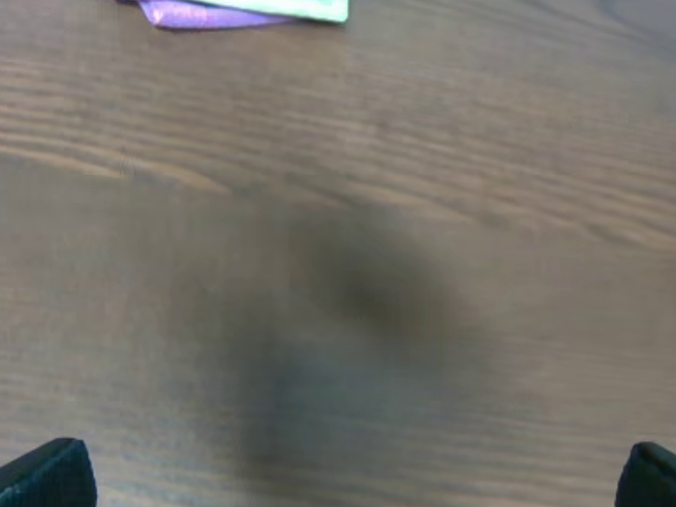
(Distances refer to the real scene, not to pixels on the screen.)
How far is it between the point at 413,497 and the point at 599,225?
226 mm

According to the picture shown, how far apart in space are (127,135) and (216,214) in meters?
0.078

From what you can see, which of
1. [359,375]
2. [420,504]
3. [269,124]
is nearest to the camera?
[420,504]

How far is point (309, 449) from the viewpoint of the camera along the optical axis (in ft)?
0.967

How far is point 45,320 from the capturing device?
0.302 m

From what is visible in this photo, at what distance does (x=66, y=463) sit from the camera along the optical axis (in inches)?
3.47

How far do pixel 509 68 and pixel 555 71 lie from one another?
40 mm

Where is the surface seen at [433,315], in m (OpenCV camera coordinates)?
(0.057, 0.037, 0.340)

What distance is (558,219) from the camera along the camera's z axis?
0.389m

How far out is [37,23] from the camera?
1.272 ft

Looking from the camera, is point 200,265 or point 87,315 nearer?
point 87,315

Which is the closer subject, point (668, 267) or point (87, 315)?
point (87, 315)

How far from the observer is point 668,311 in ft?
1.215

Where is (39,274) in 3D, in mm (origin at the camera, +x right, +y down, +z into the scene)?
(-161, 12, 312)

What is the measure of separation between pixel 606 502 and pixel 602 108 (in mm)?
292

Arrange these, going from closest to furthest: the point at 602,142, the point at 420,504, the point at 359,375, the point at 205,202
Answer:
the point at 420,504, the point at 359,375, the point at 205,202, the point at 602,142

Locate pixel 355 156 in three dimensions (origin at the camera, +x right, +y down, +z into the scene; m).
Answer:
(0.012, -0.064, 0.383)

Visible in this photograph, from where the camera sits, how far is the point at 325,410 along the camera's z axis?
0.305m

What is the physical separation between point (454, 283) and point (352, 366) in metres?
0.085

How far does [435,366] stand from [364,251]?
8.1cm

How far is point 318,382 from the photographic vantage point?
1.021ft

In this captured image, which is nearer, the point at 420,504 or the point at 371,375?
the point at 420,504

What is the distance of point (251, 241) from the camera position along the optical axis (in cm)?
34.2
